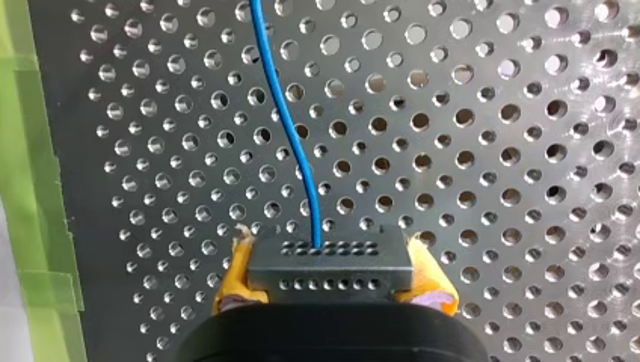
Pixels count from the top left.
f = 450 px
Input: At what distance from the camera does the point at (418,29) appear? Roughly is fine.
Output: About 8 inches from the camera.
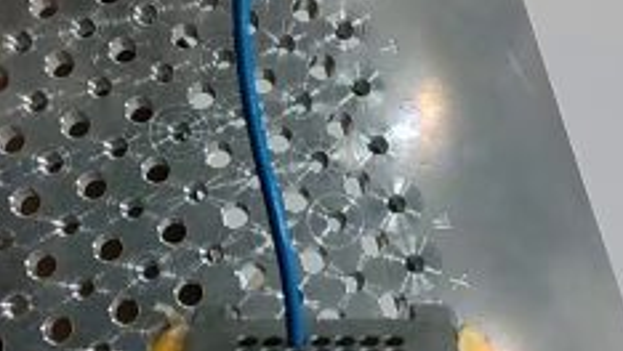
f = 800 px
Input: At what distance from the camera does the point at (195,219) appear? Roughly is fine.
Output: About 10 inches from the camera.
